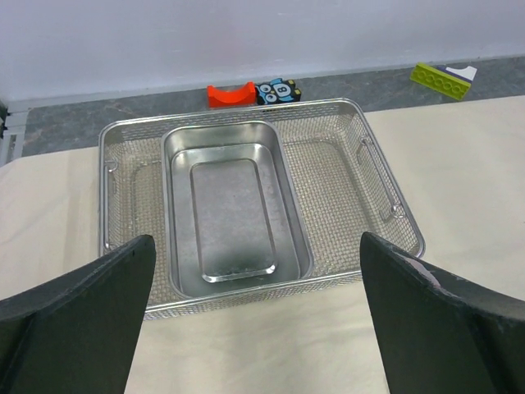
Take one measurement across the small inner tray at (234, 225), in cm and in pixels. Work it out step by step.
Real size ≈ 16.6 cm
Opposite edges: (166, 215), (295, 198)
Size in pixels = √((295 − 166)² + (215 − 198)²) = 130 px
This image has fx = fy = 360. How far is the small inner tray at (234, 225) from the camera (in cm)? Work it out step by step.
Distance from the camera = focal length × real size / size in pixels = 360 × 16.6 / 130 = 46.0 cm
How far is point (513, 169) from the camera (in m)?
0.543
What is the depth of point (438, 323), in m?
0.084
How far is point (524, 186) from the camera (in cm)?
52.8
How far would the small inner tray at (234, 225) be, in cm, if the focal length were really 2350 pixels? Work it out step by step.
Distance from the camera = focal length × real size / size in pixels = 2350 × 16.6 / 130 = 300.1 cm
